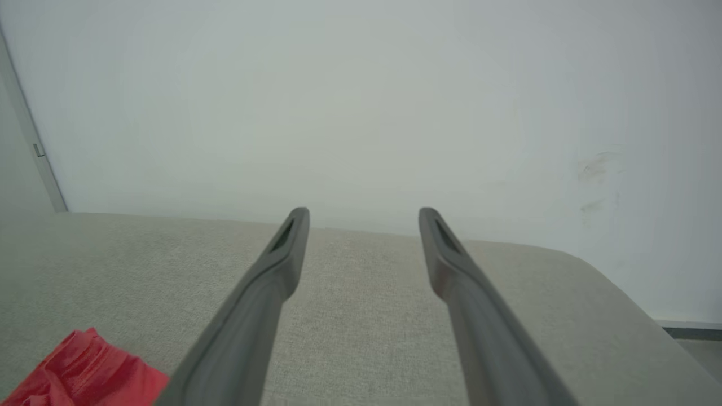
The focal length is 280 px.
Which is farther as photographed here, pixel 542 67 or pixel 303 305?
pixel 542 67

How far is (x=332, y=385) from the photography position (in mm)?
235

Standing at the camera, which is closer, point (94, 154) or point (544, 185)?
point (544, 185)

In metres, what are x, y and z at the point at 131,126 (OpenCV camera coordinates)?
(-0.576, -0.188, 0.687)

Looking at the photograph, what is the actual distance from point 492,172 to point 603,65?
0.28 m

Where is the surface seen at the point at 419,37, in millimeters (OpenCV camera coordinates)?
(116, -314, 530)

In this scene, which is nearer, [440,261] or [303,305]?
[440,261]

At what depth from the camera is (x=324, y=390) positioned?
0.760ft

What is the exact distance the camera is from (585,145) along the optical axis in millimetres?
555

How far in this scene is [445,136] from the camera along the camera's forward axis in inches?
23.15

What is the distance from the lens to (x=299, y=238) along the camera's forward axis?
95mm

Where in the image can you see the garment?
(84, 375)

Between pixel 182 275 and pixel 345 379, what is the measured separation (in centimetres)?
26.0

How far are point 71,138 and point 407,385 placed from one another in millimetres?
1018

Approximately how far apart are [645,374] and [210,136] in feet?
2.72

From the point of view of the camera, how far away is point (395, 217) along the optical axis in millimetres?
667

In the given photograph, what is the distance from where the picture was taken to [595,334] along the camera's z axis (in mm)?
300

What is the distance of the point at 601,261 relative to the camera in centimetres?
63.4
